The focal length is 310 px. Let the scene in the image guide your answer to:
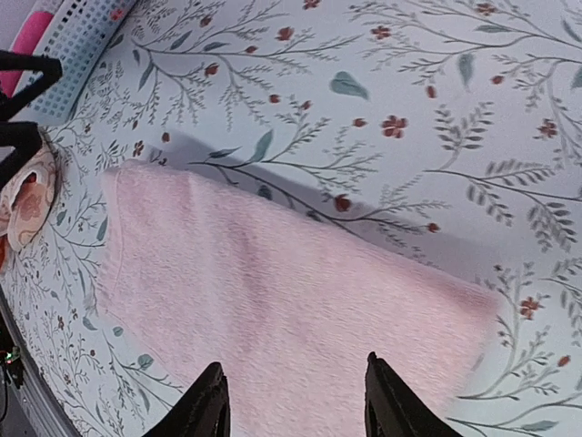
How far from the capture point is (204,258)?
0.21m

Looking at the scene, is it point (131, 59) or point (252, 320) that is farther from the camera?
point (131, 59)

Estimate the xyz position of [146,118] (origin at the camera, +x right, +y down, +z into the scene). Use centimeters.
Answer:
(-14.7, -9.8, 27.8)

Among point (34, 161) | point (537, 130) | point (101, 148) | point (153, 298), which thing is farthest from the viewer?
point (34, 161)

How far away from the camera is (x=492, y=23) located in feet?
0.55

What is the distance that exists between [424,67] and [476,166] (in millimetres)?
77

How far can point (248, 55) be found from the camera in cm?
24.1

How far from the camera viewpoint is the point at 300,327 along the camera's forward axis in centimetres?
17.5

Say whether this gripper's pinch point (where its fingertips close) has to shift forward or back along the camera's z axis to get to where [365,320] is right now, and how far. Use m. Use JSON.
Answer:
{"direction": "forward", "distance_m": 0.065}

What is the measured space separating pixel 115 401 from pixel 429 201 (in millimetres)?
350

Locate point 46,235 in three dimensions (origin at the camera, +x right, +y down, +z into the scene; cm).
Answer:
(-34.2, 2.6, 33.8)

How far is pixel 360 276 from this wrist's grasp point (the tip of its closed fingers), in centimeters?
7.8

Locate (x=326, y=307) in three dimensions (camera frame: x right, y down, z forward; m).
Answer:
(0.019, 0.051, 0.170)

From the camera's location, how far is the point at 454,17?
0.587 feet

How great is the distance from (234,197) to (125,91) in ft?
0.75

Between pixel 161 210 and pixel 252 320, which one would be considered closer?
pixel 252 320

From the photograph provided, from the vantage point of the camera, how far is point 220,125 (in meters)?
0.24

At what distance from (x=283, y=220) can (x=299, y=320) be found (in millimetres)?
60

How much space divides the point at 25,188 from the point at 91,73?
0.631 ft

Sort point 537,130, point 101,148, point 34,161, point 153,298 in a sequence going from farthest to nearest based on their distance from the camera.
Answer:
1. point 34,161
2. point 101,148
3. point 153,298
4. point 537,130

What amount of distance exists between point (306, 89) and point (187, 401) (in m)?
0.21

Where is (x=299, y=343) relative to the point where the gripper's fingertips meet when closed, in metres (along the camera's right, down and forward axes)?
(0.003, 0.023, 0.080)

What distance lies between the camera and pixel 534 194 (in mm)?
149

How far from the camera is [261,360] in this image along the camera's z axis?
0.18m

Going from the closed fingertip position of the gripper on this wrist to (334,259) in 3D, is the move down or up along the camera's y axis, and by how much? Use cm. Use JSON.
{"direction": "up", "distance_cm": 2.9}

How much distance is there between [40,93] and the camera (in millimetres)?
167

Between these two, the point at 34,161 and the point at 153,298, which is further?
the point at 34,161
